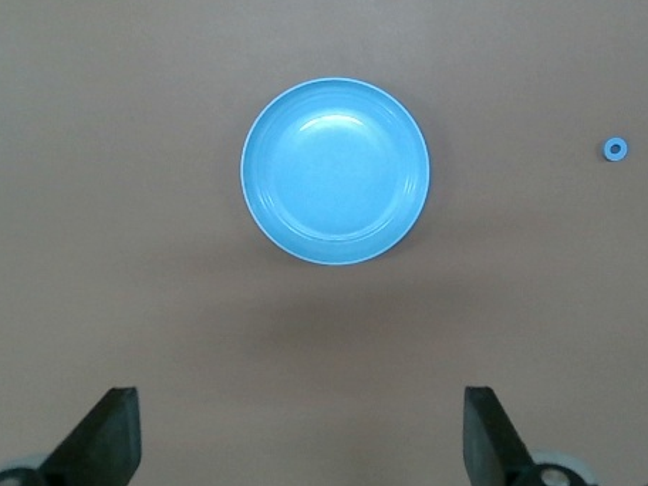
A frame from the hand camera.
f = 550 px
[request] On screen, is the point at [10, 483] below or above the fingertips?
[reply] In the camera image, the point at [10, 483] is below the fingertips.
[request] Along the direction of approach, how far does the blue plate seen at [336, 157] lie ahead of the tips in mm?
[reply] Around 432 mm to go.
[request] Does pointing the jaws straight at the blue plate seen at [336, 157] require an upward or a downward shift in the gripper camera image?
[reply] Looks like up.
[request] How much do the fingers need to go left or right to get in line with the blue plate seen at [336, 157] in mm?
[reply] From here, 7 mm to the right.
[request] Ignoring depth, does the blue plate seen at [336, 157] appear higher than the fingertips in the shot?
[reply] Yes.
